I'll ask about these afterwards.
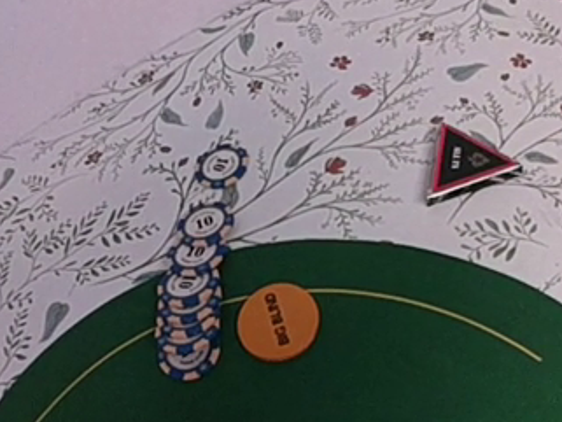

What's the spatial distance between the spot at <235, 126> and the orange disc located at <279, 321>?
~17.1 cm

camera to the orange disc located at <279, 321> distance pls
~34.1 cm

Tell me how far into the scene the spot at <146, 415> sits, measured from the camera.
~32.8 cm

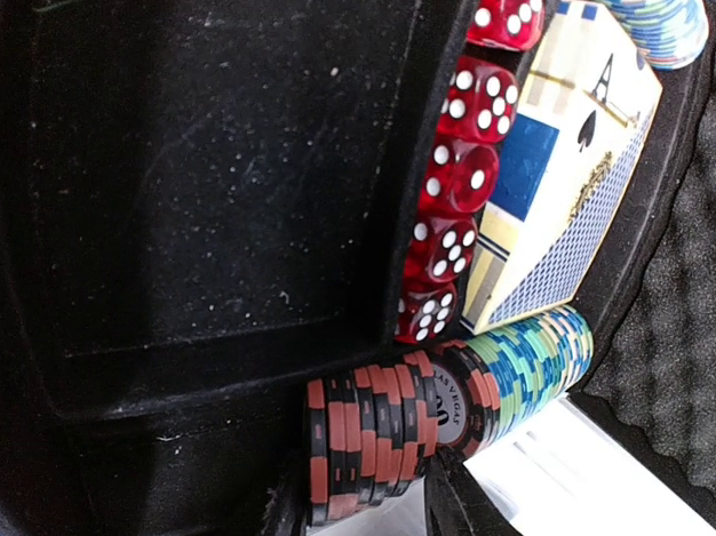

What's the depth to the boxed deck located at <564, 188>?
~8.7 cm

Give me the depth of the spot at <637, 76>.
~8.1 cm

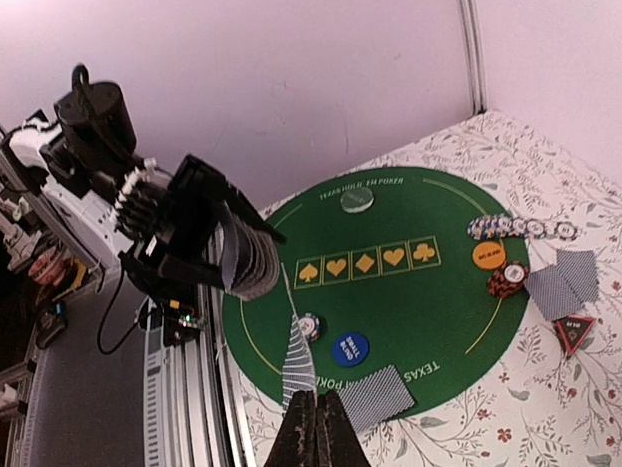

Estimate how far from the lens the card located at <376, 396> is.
~36.2 cm

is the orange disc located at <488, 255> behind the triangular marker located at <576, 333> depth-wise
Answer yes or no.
yes

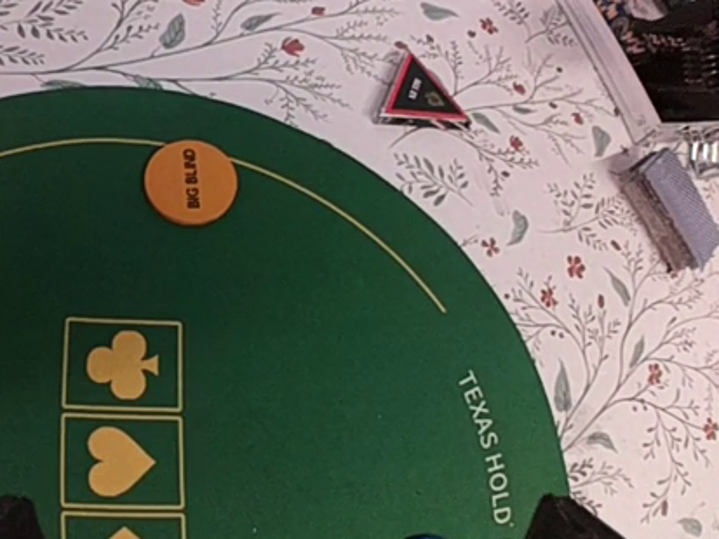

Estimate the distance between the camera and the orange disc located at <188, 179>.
~29.5 cm

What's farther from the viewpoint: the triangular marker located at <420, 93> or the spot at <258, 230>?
the triangular marker located at <420, 93>

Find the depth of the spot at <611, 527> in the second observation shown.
~28.4 cm

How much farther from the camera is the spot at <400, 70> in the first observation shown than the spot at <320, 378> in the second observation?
35.9 cm

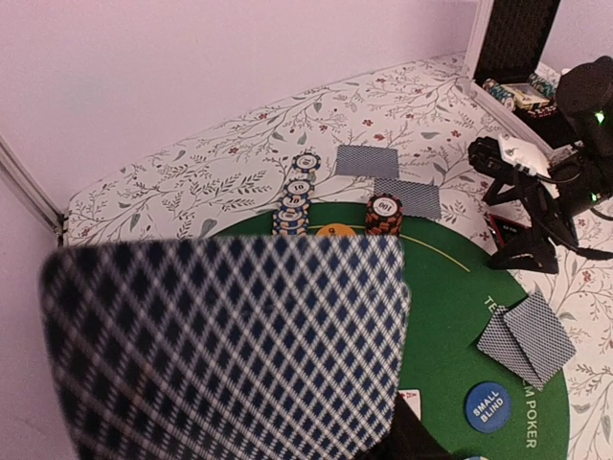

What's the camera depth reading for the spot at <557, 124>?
~44.4 cm

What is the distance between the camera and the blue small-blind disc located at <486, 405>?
~23.3 cm

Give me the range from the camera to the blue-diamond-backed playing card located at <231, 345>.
~4.7 cm

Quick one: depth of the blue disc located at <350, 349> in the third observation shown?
~41.6 cm

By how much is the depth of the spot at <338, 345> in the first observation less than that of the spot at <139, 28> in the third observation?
15.5 cm

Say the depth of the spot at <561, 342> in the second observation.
~12.4 cm

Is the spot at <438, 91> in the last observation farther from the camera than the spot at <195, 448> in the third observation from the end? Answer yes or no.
yes

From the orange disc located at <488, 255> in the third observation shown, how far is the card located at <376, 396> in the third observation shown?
~24.9 cm

